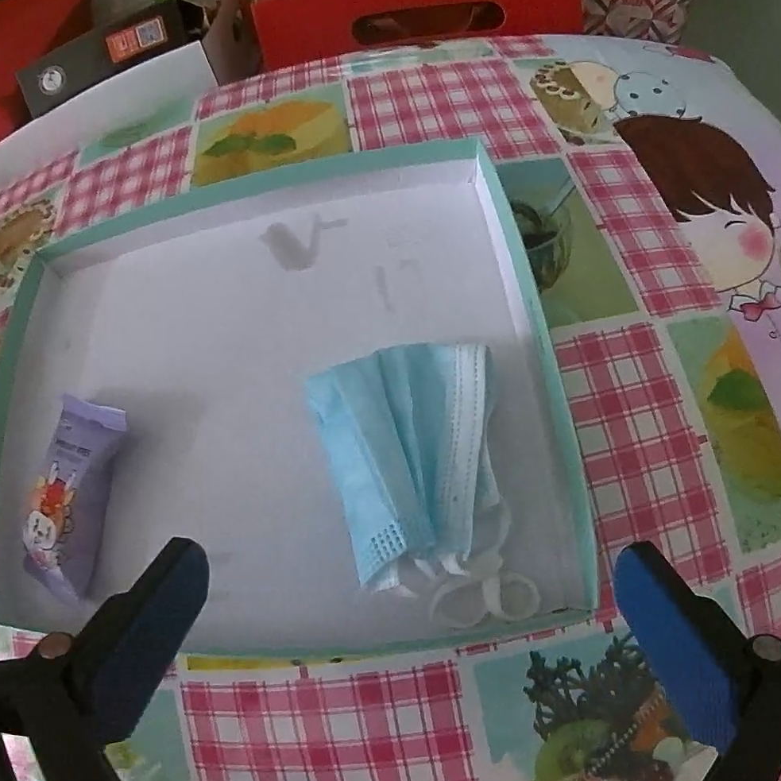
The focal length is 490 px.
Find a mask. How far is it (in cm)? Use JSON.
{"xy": [411, 455], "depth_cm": 17.3}
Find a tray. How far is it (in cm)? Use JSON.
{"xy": [9, 396], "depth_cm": 21.8}
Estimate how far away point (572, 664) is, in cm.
16.2
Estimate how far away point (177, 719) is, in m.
0.165
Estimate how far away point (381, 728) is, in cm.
16.0
